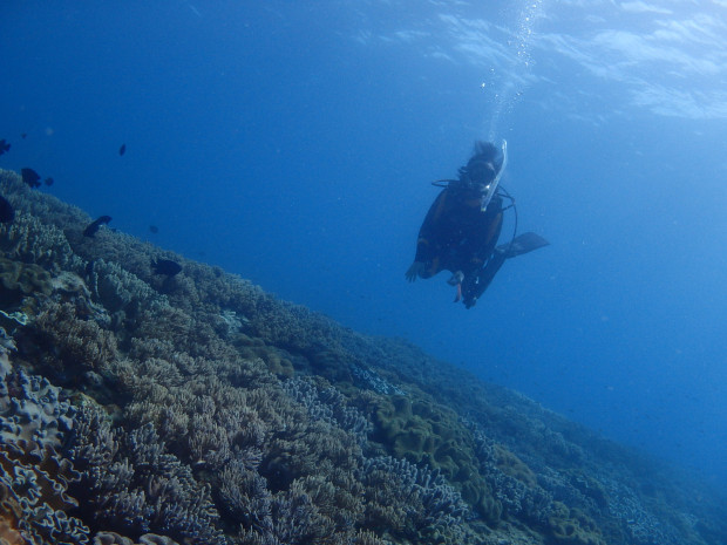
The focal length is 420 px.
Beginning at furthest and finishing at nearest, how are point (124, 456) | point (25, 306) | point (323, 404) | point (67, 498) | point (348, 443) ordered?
point (323, 404)
point (348, 443)
point (25, 306)
point (124, 456)
point (67, 498)

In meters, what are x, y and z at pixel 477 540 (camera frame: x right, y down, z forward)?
(1.76, 4.13, 6.47)

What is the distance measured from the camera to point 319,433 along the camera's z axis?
6066mm

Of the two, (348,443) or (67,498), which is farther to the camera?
(348,443)

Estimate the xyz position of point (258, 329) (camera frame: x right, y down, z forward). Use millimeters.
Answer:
(-2545, 1394, 10195)

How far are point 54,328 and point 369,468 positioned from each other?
4481 mm

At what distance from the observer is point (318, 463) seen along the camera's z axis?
18.1 feet

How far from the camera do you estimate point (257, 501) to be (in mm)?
4137

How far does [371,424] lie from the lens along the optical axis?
303 inches

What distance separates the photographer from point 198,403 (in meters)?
5.09

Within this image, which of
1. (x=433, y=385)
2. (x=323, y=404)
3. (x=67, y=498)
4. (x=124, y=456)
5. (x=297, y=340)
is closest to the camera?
(x=67, y=498)

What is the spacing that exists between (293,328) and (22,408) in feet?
25.0

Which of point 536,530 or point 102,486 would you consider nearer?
point 102,486

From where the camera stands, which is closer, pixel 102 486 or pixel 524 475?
pixel 102 486

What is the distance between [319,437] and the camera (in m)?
5.83

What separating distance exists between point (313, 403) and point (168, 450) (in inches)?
132

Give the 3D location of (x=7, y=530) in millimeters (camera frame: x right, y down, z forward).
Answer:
(-2260, 1639, 2670)

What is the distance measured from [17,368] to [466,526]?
21.3 ft

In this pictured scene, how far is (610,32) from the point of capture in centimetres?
2633

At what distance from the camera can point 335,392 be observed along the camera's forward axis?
26.9ft

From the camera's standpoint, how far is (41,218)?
958cm

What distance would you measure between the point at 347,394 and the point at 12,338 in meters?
5.64

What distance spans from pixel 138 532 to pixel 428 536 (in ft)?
12.1
